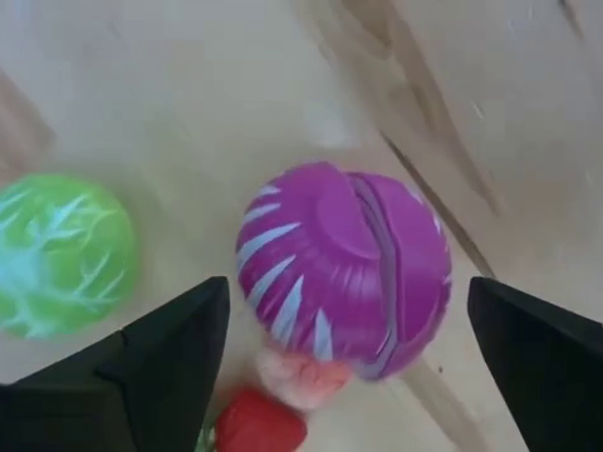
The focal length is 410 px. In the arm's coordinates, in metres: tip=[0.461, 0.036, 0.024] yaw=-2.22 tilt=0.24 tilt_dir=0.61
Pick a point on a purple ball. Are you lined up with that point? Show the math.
Purple ball: pixel (343, 266)
Going straight down, the gripper lands at: (362, 296)
Gap right in the image: about -0.002 m
Gap up in the image: about 0.015 m
Image right, in the arm's axes = (cos(yaw), sin(yaw)) = (cos(-2.22), sin(-2.22)) = (-0.605, -0.797)
Image up, in the arm's axes = (-sin(yaw), cos(yaw)) = (0.797, -0.605)
Move = gap right * image right + gap up * image up = -0.002 * (-0.605, -0.797) + 0.015 * (0.797, -0.605) = (0.013, -0.007) m
Goal = tip + move = (0.461, 0.036) + (0.013, -0.007) = (0.474, 0.029) m
Length of the move = sqrt(0.013^2 + (-0.007)^2) = 0.015 m
Lined up (within 0.02 m)? 0.015 < 0.02, so yes
